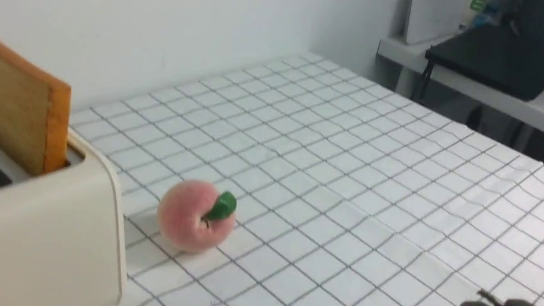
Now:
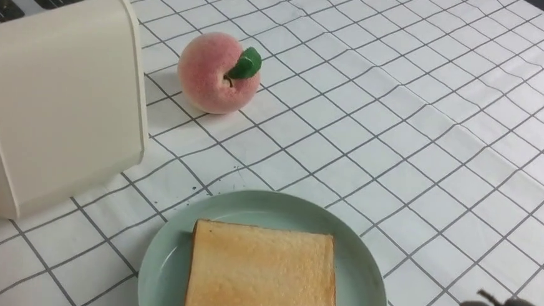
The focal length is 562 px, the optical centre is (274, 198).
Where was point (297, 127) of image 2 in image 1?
[272, 260]
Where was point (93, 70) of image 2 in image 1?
[74, 223]
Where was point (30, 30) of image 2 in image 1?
[17, 197]
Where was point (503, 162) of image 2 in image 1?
[471, 286]
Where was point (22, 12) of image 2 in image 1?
[9, 180]
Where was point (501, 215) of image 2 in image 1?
out of view
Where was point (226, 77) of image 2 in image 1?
[203, 219]
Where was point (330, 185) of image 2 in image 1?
out of view
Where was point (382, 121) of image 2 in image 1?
[354, 251]
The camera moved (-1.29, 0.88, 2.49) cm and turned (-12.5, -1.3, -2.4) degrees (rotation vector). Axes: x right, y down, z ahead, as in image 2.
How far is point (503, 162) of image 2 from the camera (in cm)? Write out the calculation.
Match in image 1: (471, 286)
Lens distortion: small
Without the rotation = (471, 286) rotated by (12.5, 1.3, 2.4) degrees = (482, 171)
Shift in x = 482 - 503 = -21 px
Pixels from centre = 482 - 274 = 208 px
Depth = (focal length * move right - pixels from centre * move ahead) / shift = (562 * (-1.29) - 208 * 2.49) / (-21) = (-724.98 - 517.92) / (-21) = -1242.9 / (-21) = 59.2 cm
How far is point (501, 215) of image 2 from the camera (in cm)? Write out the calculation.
Match in image 1: out of view, so can't triangulate
Estimated depth: about 53.5 cm
